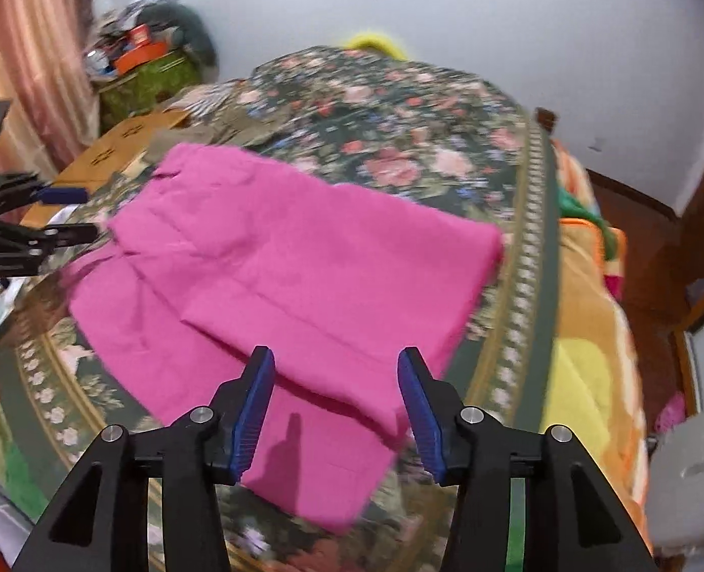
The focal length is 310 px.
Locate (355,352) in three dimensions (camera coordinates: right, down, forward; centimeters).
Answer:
(0.2, 4.1, 18.9)

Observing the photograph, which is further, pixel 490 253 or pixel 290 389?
pixel 490 253

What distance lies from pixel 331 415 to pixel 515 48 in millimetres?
1628

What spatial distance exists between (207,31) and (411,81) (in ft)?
4.579

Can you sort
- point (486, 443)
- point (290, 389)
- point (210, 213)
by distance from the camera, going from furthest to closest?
point (210, 213)
point (290, 389)
point (486, 443)

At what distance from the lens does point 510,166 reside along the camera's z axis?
1.189 ft

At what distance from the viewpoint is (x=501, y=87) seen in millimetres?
1170

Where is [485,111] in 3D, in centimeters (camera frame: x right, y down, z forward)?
(23.9, -30.2, 44.8)

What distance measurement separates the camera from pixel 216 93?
865 millimetres

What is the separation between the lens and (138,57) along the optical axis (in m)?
0.922

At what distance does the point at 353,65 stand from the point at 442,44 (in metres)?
0.859

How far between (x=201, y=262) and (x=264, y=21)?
164.3 cm

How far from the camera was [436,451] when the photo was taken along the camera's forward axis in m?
0.069

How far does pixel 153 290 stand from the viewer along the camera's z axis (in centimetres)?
19.4

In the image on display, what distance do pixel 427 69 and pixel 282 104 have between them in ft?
1.210

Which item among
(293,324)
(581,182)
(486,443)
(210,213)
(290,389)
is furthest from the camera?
(581,182)

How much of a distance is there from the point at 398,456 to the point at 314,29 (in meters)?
1.682

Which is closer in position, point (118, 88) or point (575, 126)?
point (118, 88)

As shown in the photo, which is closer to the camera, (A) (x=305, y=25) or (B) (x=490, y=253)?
(B) (x=490, y=253)

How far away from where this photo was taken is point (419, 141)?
14.55 inches

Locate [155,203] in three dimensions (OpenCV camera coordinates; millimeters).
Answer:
(-179, -75, 236)

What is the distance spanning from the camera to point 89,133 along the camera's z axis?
1.077 m

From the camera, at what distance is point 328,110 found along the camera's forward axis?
0.396 m
